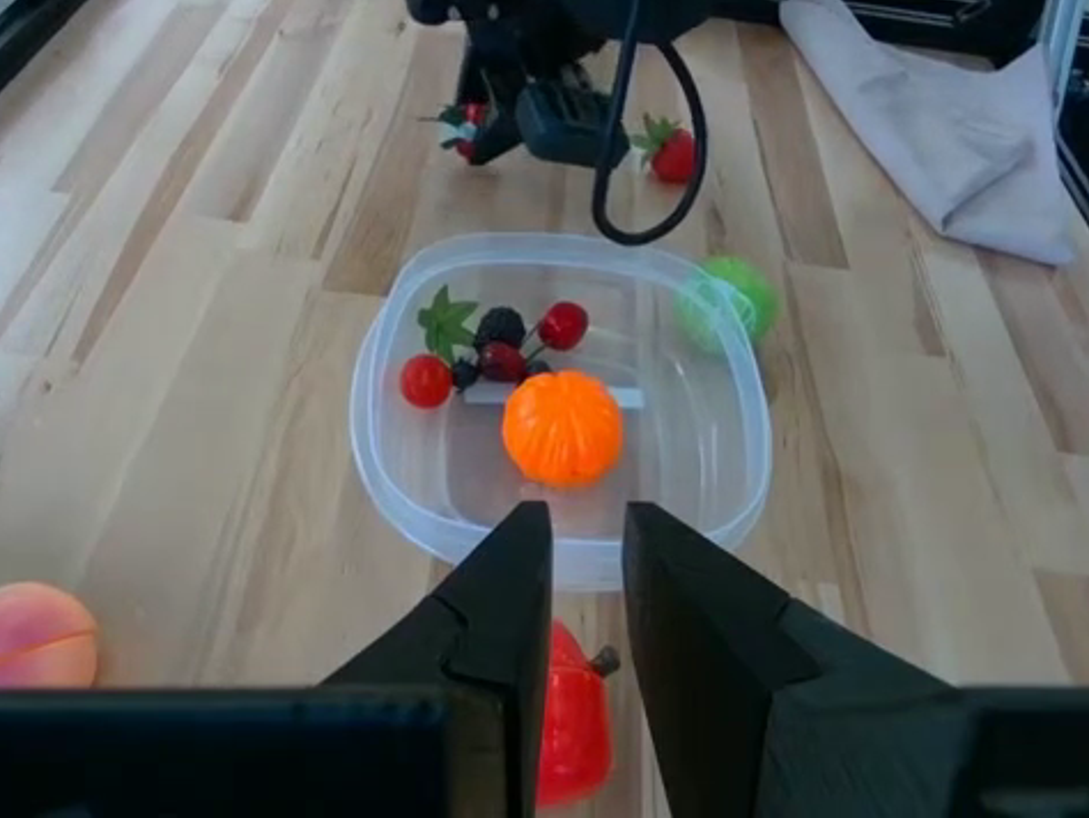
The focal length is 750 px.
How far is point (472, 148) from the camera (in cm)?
43.4
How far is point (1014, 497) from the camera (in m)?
0.356
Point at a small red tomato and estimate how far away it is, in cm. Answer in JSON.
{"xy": [426, 380], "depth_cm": 34.3}
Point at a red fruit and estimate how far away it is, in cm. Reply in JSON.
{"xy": [504, 361], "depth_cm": 35.5}
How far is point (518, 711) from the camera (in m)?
0.061
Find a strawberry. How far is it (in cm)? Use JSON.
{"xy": [667, 143], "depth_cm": 46.7}
